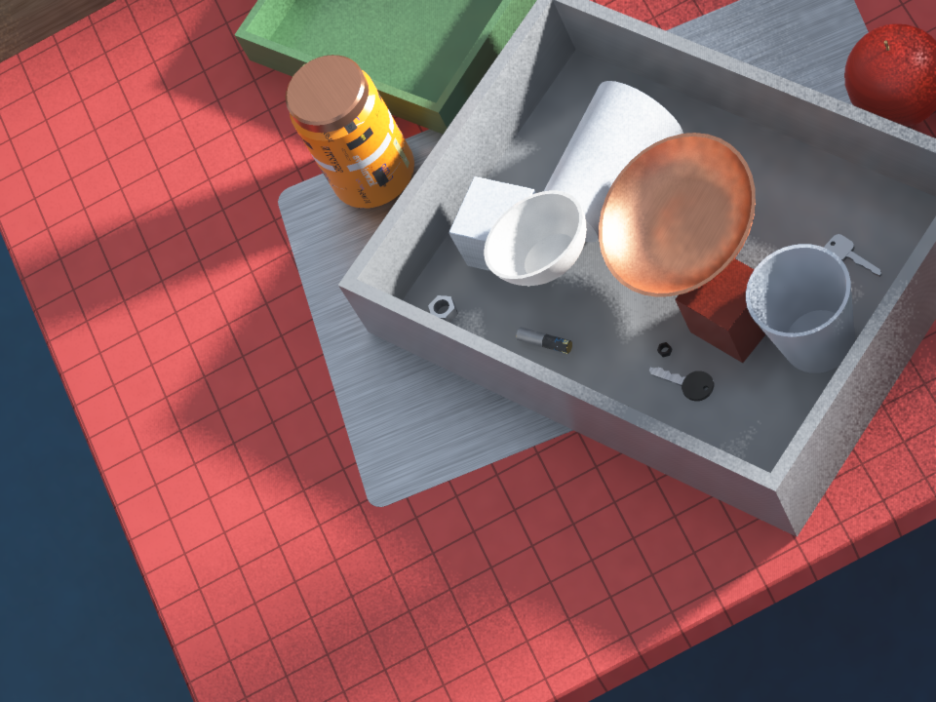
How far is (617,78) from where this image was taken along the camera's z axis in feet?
8.742

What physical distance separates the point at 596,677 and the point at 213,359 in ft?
1.440

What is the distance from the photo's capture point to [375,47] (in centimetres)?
275.0

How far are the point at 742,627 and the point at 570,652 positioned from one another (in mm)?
723

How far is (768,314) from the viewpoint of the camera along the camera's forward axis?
97.32 inches

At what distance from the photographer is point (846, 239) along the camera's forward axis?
2527mm

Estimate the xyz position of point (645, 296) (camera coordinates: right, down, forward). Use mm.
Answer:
(136, -41, 2558)

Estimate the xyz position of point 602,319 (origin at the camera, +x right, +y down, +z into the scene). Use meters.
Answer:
(0.102, -0.024, 2.560)

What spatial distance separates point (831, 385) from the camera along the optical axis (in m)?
2.391

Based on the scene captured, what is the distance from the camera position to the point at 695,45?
256.9 cm

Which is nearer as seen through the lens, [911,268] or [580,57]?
[911,268]

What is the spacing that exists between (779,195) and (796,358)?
0.540 ft

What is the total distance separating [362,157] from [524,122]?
0.469 feet

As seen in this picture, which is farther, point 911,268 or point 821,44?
point 821,44

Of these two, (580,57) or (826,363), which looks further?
(580,57)

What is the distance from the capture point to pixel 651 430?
241.6 cm

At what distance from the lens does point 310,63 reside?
8.533 ft
